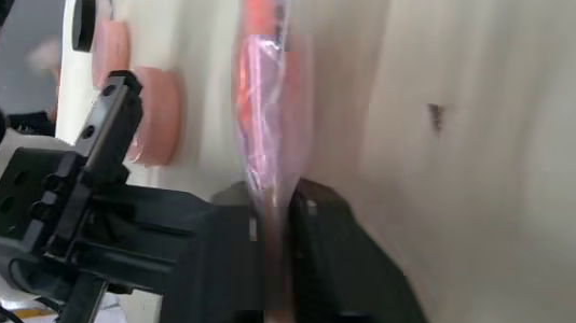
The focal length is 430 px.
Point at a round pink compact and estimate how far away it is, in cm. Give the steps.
Location: (152, 149)
Edges: (152, 166), (158, 68)
Size in the image = √((158 - 152)² + (166 - 68)²) = 98 px
True size ≈ 5.1 cm
Depth = focal length × true size / size in the image = 430 × 5.1 / 98 = 22.4 cm
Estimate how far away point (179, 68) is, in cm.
21.8
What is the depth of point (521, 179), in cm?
6.9
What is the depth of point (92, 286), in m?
0.139
